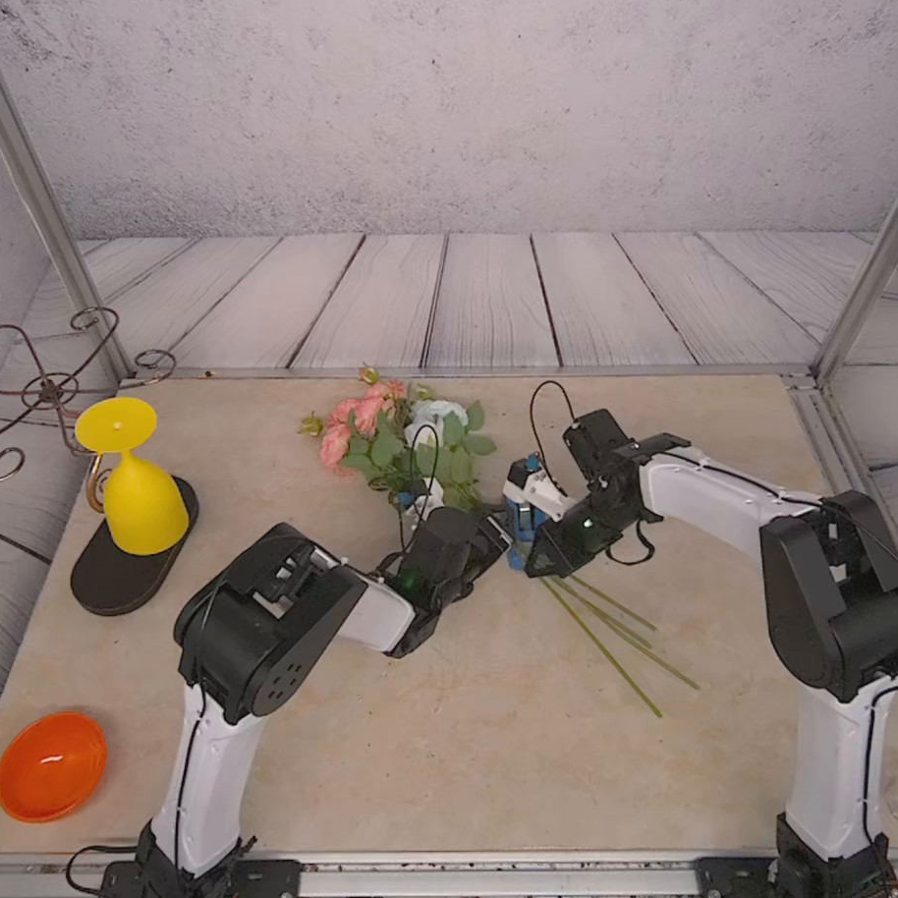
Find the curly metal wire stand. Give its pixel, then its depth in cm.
(94, 327), 117.6 cm
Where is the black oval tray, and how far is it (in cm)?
(101, 577), 97.3 cm
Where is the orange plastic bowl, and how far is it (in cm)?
(51, 765), 81.7 cm
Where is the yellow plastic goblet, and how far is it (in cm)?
(147, 518), 78.3 cm
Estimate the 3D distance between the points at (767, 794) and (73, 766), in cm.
76.1
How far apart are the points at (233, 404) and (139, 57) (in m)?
0.52
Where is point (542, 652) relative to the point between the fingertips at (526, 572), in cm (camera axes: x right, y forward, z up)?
1.9, -1.3, -9.9
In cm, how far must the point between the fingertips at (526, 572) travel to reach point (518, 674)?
12.4
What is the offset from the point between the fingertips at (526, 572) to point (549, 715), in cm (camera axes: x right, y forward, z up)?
1.8, -7.5, -15.4
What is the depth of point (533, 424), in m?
0.91
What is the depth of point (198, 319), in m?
1.20
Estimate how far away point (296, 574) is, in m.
0.61
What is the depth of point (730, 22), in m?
0.86
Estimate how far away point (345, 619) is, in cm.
58.4
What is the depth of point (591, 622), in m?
0.90
